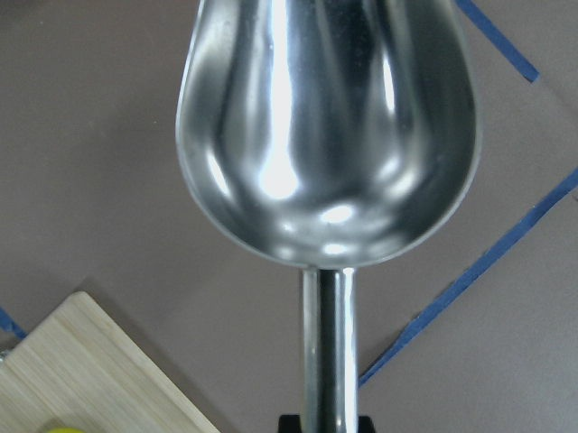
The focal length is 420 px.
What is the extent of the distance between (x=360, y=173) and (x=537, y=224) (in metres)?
0.234

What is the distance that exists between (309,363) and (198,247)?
19.6 cm

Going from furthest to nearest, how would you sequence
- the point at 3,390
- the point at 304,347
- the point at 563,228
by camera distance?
1. the point at 563,228
2. the point at 3,390
3. the point at 304,347

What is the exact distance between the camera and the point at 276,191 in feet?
0.430

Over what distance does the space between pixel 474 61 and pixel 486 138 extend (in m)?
0.057

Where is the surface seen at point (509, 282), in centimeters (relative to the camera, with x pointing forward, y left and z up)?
(30.2, -15.9, -4.9)

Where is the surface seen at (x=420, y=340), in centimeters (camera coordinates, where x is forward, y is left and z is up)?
(30.1, -9.4, -9.0)

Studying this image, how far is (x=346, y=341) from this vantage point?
0.383 feet

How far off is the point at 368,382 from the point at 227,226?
21.6 cm

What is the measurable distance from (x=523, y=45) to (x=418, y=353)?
0.236m

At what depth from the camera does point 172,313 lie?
300 millimetres

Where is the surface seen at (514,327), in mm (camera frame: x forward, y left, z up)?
(302, -162, -82)

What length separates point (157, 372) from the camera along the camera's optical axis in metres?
0.290

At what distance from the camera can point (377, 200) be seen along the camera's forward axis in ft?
0.427

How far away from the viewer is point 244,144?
0.438 ft

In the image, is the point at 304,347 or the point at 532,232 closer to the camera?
the point at 304,347

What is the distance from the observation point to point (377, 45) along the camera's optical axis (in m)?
0.134

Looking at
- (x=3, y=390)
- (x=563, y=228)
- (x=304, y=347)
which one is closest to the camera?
(x=304, y=347)

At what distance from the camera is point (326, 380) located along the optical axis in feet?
0.380

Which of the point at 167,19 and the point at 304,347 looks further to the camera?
the point at 167,19

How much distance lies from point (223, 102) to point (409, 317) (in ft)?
0.742

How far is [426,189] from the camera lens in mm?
132

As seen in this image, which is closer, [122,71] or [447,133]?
[447,133]
